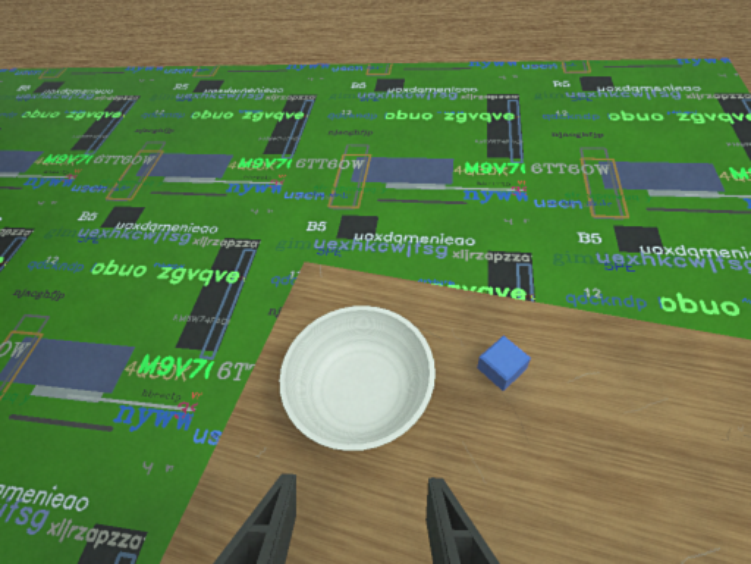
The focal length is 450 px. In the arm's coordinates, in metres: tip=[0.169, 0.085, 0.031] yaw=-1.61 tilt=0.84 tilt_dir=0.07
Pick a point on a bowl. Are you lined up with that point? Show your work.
Bowl: at (357, 378)
Spot straight below the gripper: (383, 538)
Gap right in the image ≈ -0.016 m
Gap up in the image ≈ 0.088 m
Image right, in the arm's axes = (cos(yaw), sin(yaw)) = (cos(-1.61), sin(-1.61)) = (-0.039, -0.999)
Image up, in the arm's axes = (-sin(yaw), cos(yaw)) = (0.999, -0.039)
Move = gap right · image right + gap up · image up = -0.016 · (-0.039, -0.999) + 0.088 · (0.999, -0.039) = (0.089, 0.013) m
Goal = tip + move = (0.169, 0.085) + (0.089, 0.013) = (0.258, 0.098) m
Length of the move = √(0.089² + 0.013²) = 0.090 m
Lined up (within 0.02 m)? 0.090 ≥ 0.02, so no
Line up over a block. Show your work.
Block: at (503, 363)
Spot straight below the gripper: (383, 538)
Gap right in the image ≈ 0.073 m
Gap up in the image ≈ 0.089 m
Image right, in the arm's axes = (cos(yaw), sin(yaw)) = (cos(-1.61), sin(-1.61)) = (-0.039, -0.999)
Image up, in the arm's axes = (-sin(yaw), cos(yaw)) = (0.999, -0.039)
Move = gap right · image right + gap up · image up = 0.073 · (-0.039, -0.999) + 0.089 · (0.999, -0.039) = (0.086, -0.076) m
Goal = tip + move = (0.169, 0.085) + (0.086, -0.076) = (0.255, 0.009) m
Length of the move = √(0.086² + (-0.076)²) = 0.115 m
Lined up to begin with (within 0.02 m)? 0.115 ≥ 0.02, so no
